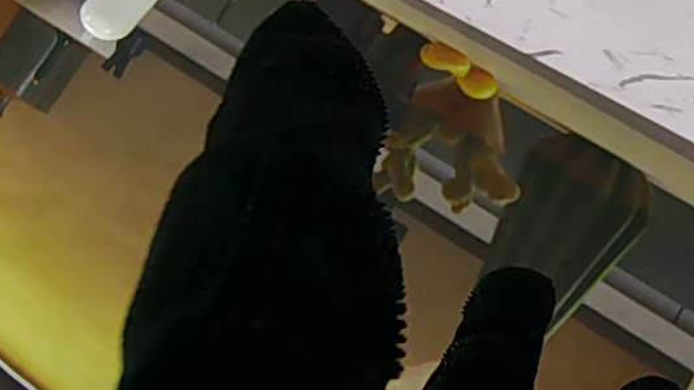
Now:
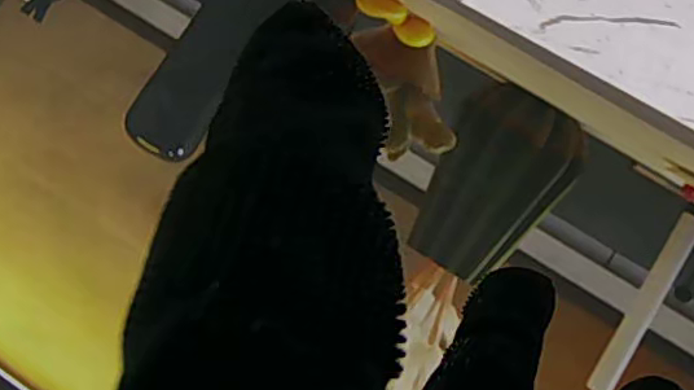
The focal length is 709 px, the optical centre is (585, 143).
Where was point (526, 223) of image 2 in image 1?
[591, 277]
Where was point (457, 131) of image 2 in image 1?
[521, 183]
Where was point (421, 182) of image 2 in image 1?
[485, 234]
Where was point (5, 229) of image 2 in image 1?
[81, 281]
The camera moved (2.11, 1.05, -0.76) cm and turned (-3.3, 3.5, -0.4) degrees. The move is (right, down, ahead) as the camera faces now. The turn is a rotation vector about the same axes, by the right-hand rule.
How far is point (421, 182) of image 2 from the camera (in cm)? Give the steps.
Match in image 1: (485, 234)
Lens distortion: small
With the camera's turn undone = (485, 234) rotated by (3.3, -3.5, 0.4) degrees = (441, 193)
Disparity in x = 441 - 421 = 20 px
Pixels from centre = 441 - 585 = -144 px
Depth = (focal length * move right - pixels from centre * move ahead) / disparity = (709 * 2.11 - (-144) * (-0.76)) / 20 = (1495.99 - 109.44) / 20 = 1386.55 / 20 = 69.3 cm
